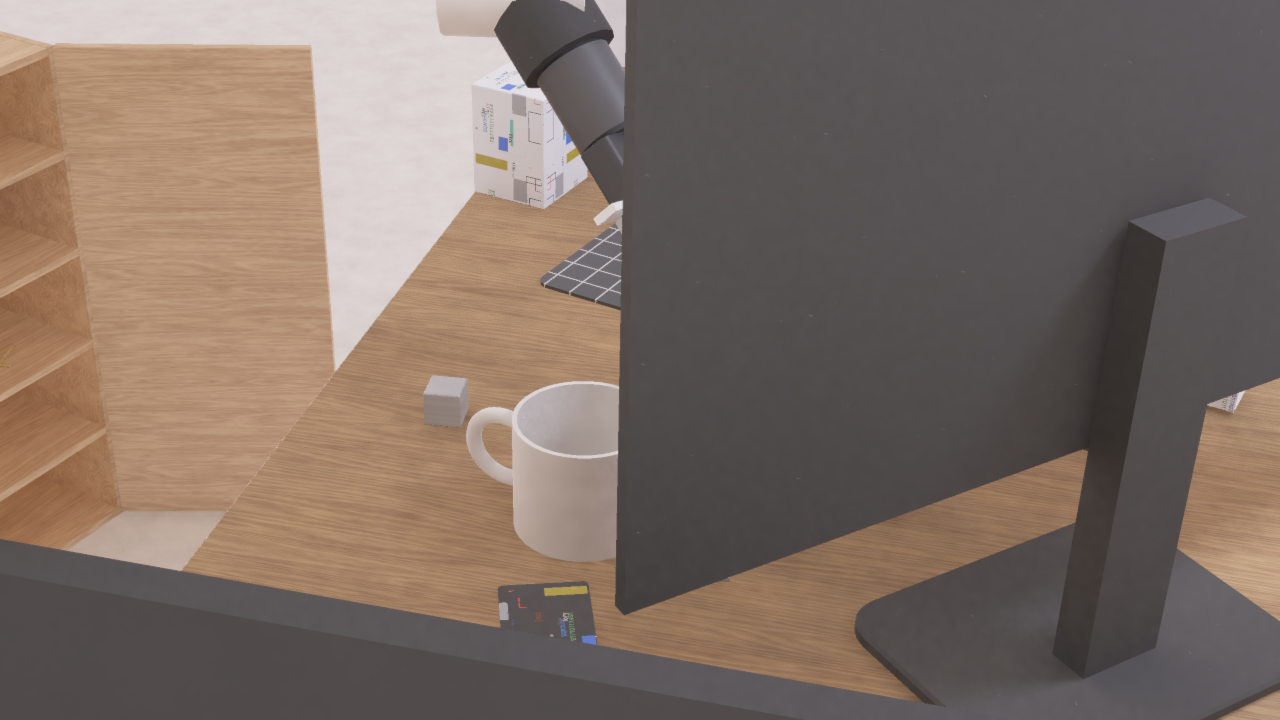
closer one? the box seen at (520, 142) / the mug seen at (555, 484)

The mug

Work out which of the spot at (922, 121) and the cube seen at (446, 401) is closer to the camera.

The spot at (922, 121)

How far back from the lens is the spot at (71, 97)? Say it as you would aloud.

Two hundred twenty-one centimetres

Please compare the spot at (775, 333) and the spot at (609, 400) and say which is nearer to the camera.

The spot at (775, 333)

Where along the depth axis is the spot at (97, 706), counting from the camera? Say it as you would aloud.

Seventy-two centimetres

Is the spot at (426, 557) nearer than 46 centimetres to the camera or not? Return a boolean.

False

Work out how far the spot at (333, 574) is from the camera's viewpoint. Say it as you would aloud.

One hundred eight centimetres

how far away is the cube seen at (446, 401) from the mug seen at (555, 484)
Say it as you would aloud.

Seventeen centimetres

